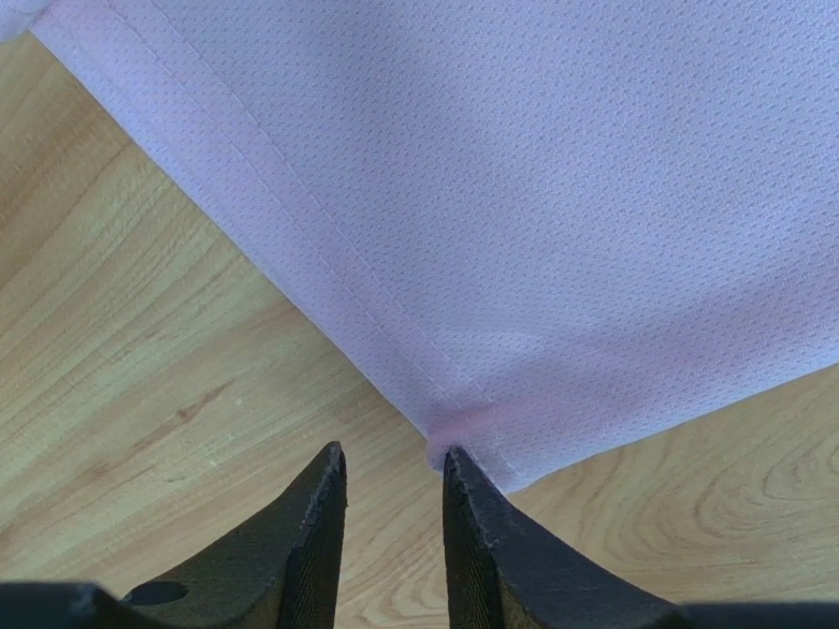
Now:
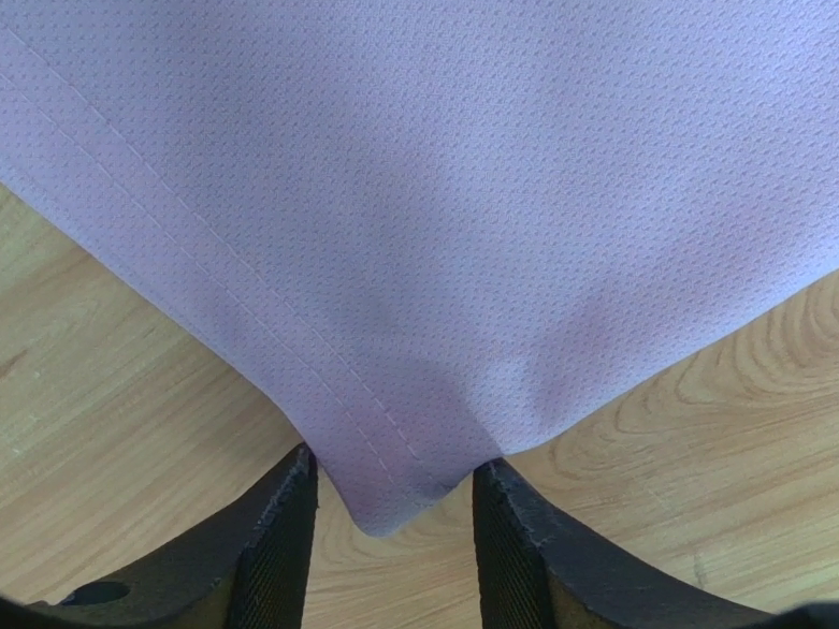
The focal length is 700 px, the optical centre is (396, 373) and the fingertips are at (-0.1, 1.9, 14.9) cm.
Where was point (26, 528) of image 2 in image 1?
[210, 528]
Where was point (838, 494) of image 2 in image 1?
out of view
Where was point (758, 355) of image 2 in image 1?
out of view
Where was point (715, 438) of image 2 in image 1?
out of view
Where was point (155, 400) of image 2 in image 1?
[334, 431]
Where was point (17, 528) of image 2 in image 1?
[203, 527]
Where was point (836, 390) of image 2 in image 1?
out of view
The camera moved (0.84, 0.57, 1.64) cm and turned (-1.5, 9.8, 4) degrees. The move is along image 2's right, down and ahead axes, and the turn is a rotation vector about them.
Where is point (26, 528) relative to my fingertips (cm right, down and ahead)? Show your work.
In image 1: (210, 528)
Lens distortion: small
Without the rotation = (210, 528) rotated by (1.5, -9.8, -4) degrees = (88, 535)
Shift in x = 88 − 26 = 62 px
Pixels from centre = 88 − 396 = -308 px
Depth = (focal length × move right − pixels from centre × move ahead) ÷ shift = (700 × 0.84 − (-308) × 1.64) ÷ 62 = (588 − (-505.12)) ÷ 62 = 1093.12 ÷ 62 = 17.6 cm
Right of the camera = (x − centre x) × depth ÷ focal length = (26 − 396) × 17.6 ÷ 700 = -9.3 cm
Down from the camera = (y − centre y) × depth ÷ focal length = (528 − 373) × 17.6 ÷ 700 = 3.9 cm
Offset = (right, down, depth) − fingertips = (-9.3, 3.9, 17.6) − (-0.1, 1.9, 14.9) = (-9.2, 2.0, 2.7) cm
Between the fingers? no
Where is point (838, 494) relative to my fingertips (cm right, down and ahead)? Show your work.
In image 1: out of view, so can't triangulate
Depth ≈ 15.8 cm
Right of the camera = (x − centre x) × depth ÷ focal length = (838 − 396) × 15.8 ÷ 700 = 10.0 cm
Down from the camera = (y − centre y) × depth ÷ focal length = (494 − 373) × 15.8 ÷ 700 = 2.7 cm
Offset = (right, down, depth) − fingertips = (10.0, 2.7, 15.8) − (-0.1, 1.9, 14.9) = (10.1, 0.8, 0.9) cm
Between the fingers? no
